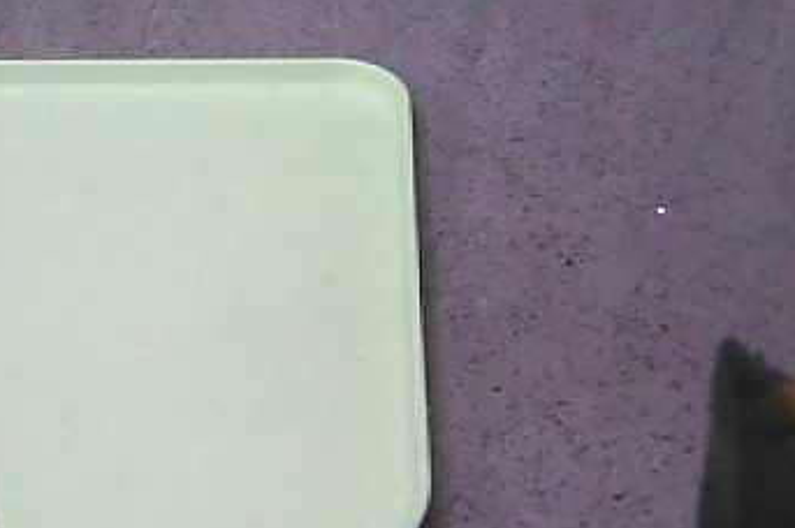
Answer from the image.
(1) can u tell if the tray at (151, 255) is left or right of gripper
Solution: left
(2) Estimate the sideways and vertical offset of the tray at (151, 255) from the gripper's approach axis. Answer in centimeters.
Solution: left by 6.6 / down by 11.8
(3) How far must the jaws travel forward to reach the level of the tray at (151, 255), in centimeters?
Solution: 29.1
